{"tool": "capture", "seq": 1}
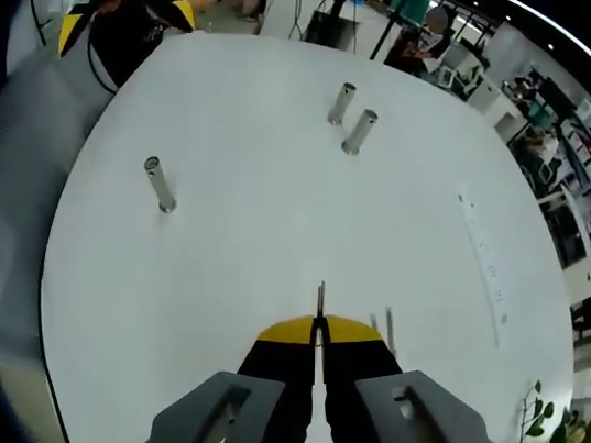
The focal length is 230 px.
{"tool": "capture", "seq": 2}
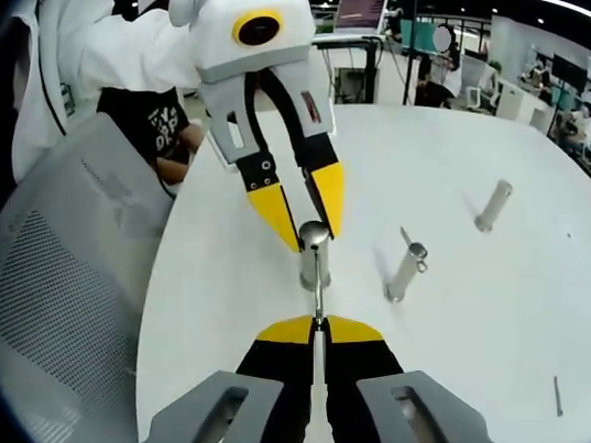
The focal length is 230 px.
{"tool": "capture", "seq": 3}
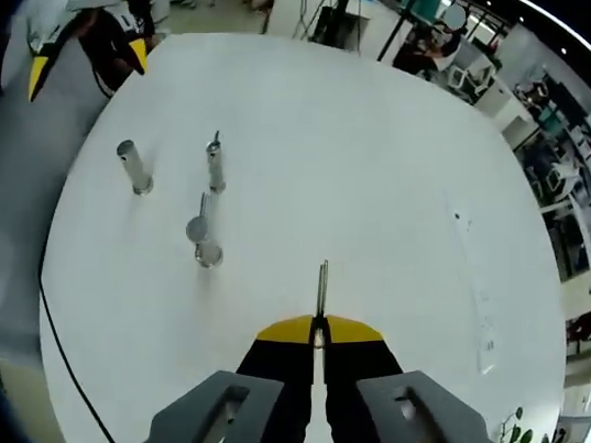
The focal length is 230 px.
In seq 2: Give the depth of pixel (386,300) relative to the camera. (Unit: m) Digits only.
0.175
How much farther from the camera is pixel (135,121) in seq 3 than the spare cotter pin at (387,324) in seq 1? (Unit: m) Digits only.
0.055
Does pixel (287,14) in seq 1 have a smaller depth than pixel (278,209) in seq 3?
Nope
